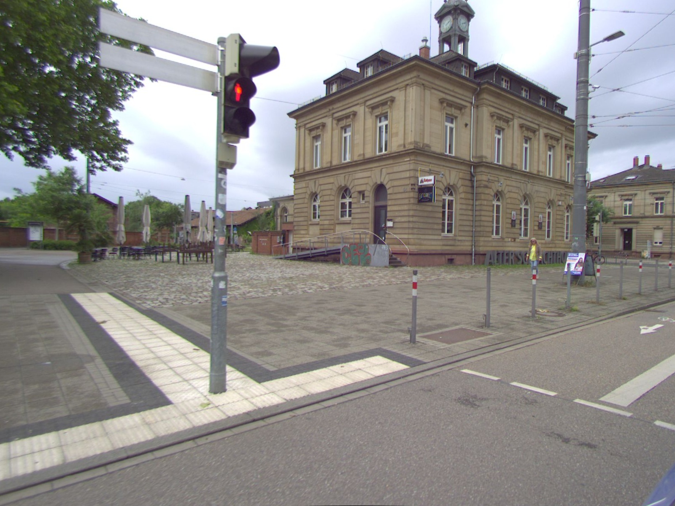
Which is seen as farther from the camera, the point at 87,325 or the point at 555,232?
the point at 555,232

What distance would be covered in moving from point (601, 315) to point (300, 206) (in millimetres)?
23207

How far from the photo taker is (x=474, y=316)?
8.61m

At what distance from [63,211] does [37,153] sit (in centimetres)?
1937

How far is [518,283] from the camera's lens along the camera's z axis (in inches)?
589

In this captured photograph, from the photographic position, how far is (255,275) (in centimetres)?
1711

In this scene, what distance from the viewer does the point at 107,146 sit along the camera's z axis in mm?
24635

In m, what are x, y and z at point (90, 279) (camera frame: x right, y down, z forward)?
(-9.71, 1.01, 17.06)

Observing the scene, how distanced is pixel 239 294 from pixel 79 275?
10874mm

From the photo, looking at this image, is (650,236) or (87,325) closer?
(87,325)

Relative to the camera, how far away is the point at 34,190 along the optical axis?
4209 cm

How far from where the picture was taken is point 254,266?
2258 centimetres

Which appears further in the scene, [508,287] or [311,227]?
[311,227]

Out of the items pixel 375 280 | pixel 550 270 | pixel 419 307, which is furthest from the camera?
pixel 550 270

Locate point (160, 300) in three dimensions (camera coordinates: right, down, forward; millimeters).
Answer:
(-4514, 1158, 10995)

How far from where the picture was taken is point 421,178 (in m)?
21.2

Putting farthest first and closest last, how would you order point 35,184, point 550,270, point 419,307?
point 35,184, point 550,270, point 419,307

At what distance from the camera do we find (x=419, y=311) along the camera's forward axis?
9181mm

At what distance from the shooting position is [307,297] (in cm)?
1123

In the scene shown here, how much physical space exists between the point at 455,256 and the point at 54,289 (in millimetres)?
18323

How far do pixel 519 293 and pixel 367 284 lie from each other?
4760 mm

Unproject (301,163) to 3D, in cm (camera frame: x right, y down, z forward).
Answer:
(-258, -617, 3019)

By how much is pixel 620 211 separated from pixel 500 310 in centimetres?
5812
